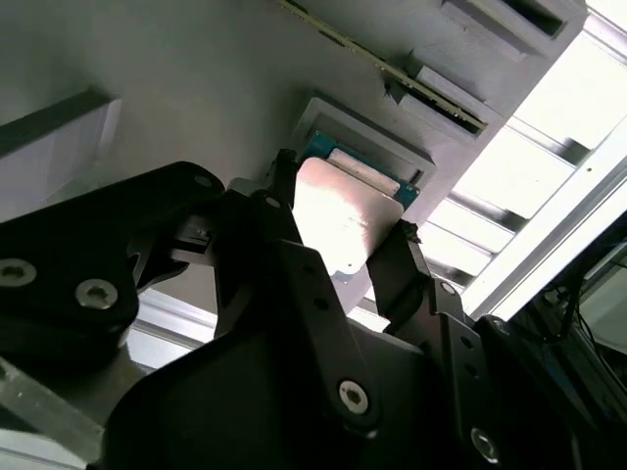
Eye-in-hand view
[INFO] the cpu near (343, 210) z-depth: 0.144 metres
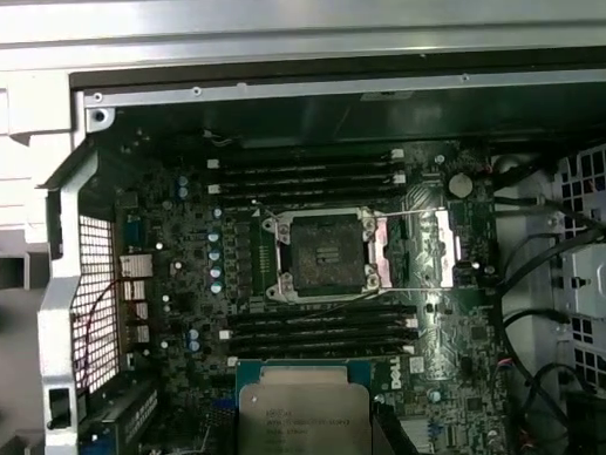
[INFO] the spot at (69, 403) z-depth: 0.220 metres
